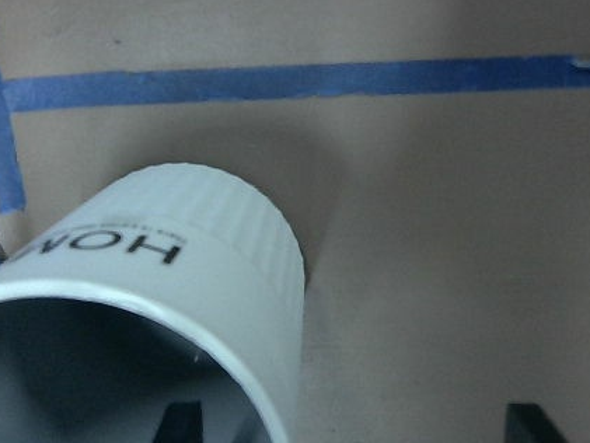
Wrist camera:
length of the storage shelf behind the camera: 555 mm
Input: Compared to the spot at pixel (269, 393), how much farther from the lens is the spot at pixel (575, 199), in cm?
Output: 8.1 cm.
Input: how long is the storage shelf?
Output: 555 mm
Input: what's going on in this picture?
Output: a close-up from a gripper camera shows a white cup-like container with dark lettering lying on its side on a brownish surface marked with blue tape.
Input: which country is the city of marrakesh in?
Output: morocco
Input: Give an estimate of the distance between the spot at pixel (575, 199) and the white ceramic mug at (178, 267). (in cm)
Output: 13.1 cm.
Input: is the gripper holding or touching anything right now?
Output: it doesn't look like it's gripping anything, though one dark fingertip overlaps the opening of the white container in view.
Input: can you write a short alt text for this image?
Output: a white cup with dark letters tipped over near strips of blue tape.
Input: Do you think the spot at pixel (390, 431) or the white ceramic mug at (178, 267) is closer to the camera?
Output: The white ceramic mug at (178, 267).
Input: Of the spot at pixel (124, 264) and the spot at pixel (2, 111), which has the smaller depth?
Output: The spot at pixel (124, 264).
